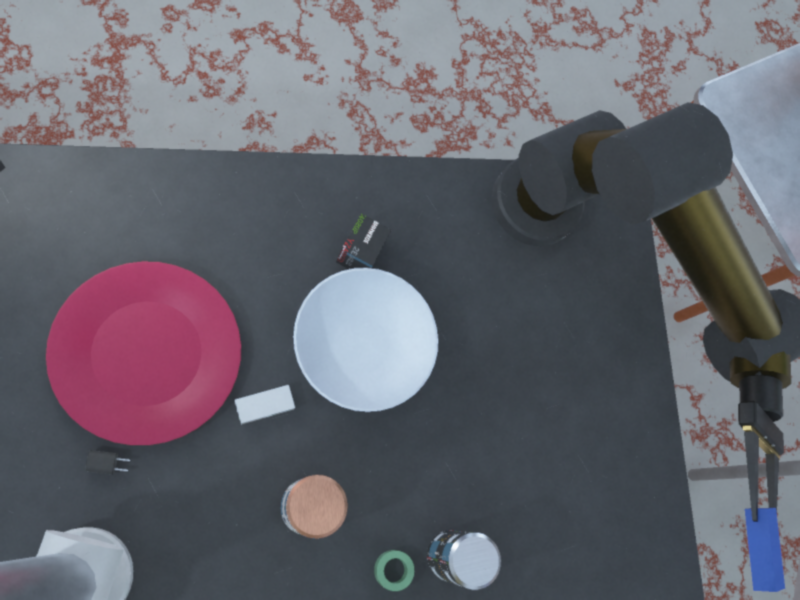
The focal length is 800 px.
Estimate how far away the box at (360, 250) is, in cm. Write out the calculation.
Actual size: about 7.3 cm
Edge pixels: (351, 268), (376, 222)
Apparent size = sqrt((376 - 351)^2 + (268 - 222)^2) = 52 px
Distance = focal length * actual size / apparent size = 800 * 7.3 / 52 = 112.3 cm
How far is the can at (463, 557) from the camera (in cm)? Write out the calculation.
Actual size: about 6.2 cm
Edge pixels: (455, 583), (472, 532)
Apparent size = sqrt((472 - 455)^2 + (583 - 532)^2) = 54 px
Distance = focal length * actual size / apparent size = 800 * 6.2 / 54 = 91.9 cm
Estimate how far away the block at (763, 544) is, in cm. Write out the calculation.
Actual size: about 10.4 cm
Edge pixels: (760, 508), (769, 591)
Apparent size = sqrt((769 - 760)^2 + (591 - 508)^2) = 83 px
Distance = focal length * actual size / apparent size = 800 * 10.4 / 83 = 100.2 cm
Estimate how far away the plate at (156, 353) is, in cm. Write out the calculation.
Actual size: about 24.5 cm
Edge pixels: (46, 353), (240, 353)
Apparent size = 240 - 46 = 194 px
Distance = focal length * actual size / apparent size = 800 * 24.5 / 194 = 101.0 cm
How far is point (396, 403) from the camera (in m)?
1.08
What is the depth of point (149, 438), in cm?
103.3
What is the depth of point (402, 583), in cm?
105.2
